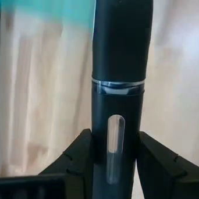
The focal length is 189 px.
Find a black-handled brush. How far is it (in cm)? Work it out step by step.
Position in the image: (117, 116)
Endpoints: (92, 102), (141, 106)
Apparent size = √((141 − 92)² + (106 − 102)²) = 49 px
Real size ≈ 2.3 cm
Distance = focal length × real size ÷ apparent size = 189 × 2.3 ÷ 49 = 8.9 cm
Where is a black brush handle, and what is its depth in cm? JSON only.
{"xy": [117, 105], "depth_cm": 8.3}
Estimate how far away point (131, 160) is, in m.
0.09
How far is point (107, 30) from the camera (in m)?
0.07
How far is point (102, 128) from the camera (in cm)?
8.7
